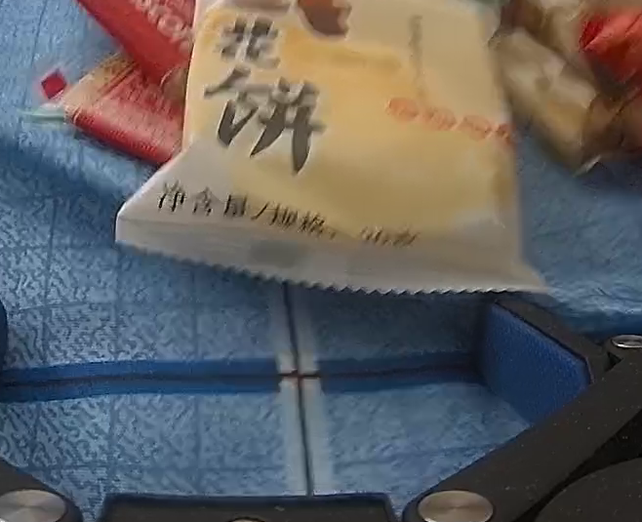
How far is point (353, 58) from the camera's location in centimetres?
17.6

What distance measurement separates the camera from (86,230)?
0.167 metres

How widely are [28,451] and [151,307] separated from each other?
0.043 meters

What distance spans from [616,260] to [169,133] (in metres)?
0.121

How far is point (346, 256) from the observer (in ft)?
0.493

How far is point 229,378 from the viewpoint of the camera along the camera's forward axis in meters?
0.150

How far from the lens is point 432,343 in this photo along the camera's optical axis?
159mm

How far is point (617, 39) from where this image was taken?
164 mm

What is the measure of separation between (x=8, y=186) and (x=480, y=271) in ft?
0.379

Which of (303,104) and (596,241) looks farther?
(596,241)

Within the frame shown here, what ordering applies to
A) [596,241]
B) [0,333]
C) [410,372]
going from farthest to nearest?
[596,241], [410,372], [0,333]

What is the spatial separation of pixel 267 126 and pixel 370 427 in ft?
0.219

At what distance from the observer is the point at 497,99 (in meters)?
0.178

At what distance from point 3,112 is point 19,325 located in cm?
6.3

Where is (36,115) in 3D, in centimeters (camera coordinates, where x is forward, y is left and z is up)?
(18.7, 7.8, 3.8)

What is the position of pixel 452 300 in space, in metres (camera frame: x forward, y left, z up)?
(0.165, -0.030, -0.009)

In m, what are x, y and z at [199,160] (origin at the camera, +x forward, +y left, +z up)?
(0.143, 0.024, 0.020)

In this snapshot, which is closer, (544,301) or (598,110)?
(544,301)

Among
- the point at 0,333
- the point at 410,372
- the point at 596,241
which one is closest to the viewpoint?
the point at 0,333

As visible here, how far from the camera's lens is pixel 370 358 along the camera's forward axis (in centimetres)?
15.6

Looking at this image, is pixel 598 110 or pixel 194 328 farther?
pixel 598 110

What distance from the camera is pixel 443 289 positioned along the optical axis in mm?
156

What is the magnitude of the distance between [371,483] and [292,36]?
10.8cm
